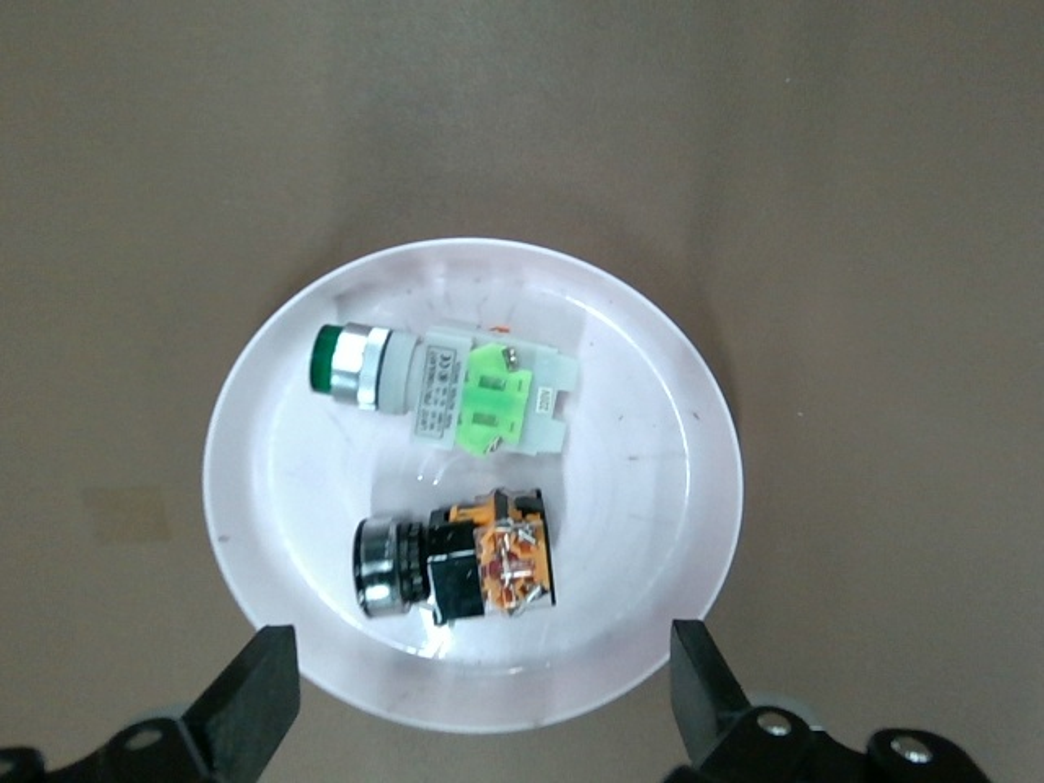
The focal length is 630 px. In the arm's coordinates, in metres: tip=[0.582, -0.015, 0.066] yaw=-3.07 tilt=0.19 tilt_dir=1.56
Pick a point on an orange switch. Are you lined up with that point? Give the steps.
Orange switch: pixel (459, 563)
Going straight down, the gripper lands at: (498, 543)
Error right in the image ≈ -0.013 m
Error up in the image ≈ -0.006 m
Image right, in the arm's axes = (cos(yaw), sin(yaw)) = (cos(-3.07), sin(-3.07)) = (-0.997, -0.072)
Image up, in the arm's axes = (-sin(yaw), cos(yaw)) = (0.072, -0.997)
Move = error right × image right + error up × image up = -0.013 × (-0.997, -0.072) + (-0.006) × (0.072, -0.997) = (0.013, 0.007) m
New position = tip + move = (0.582, -0.015) + (0.013, 0.007) = (0.595, -0.008) m
Distance to move = √(0.013² + 0.007²) = 0.015 m
Lined up (within 0.02 m)? 0.015 < 0.02, so yes
